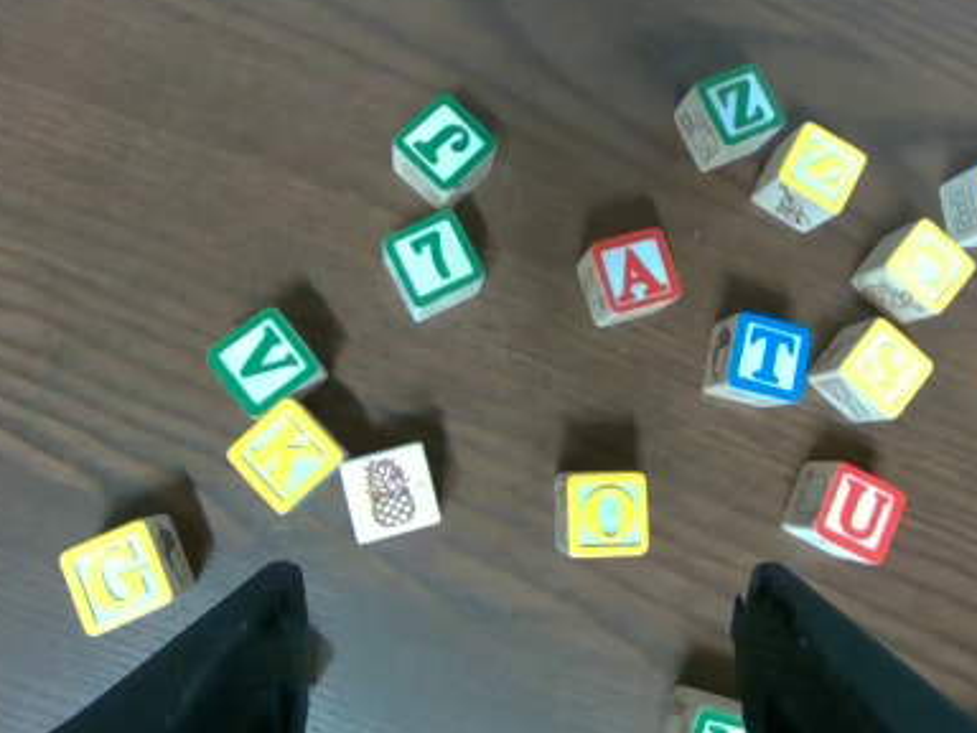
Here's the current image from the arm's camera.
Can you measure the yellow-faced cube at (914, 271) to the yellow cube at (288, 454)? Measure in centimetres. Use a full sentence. In the real scene, the yellow-faced cube at (914, 271) and the yellow cube at (288, 454) are separated by 25.4 centimetres, point to point.
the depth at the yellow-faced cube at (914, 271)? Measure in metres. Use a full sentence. The depth of the yellow-faced cube at (914, 271) is 0.334 metres.
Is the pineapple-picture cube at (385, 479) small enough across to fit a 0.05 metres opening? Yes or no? Yes
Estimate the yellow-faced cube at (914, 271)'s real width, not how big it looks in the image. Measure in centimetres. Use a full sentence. Side to side, the width of the yellow-faced cube at (914, 271) is about 3.9 centimetres.
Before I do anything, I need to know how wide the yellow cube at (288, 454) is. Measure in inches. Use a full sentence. The yellow cube at (288, 454) measures 1.2 inches across.
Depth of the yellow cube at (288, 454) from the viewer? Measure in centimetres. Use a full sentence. From where the picture was taken, the yellow cube at (288, 454) is about 29.2 centimetres away.
